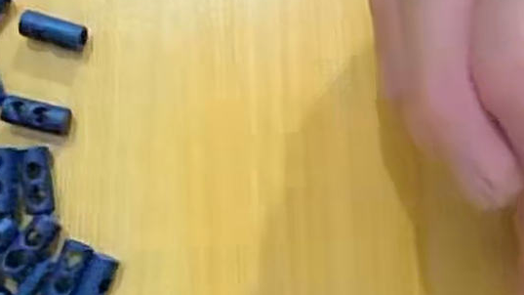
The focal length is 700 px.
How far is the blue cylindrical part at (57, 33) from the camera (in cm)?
20.2
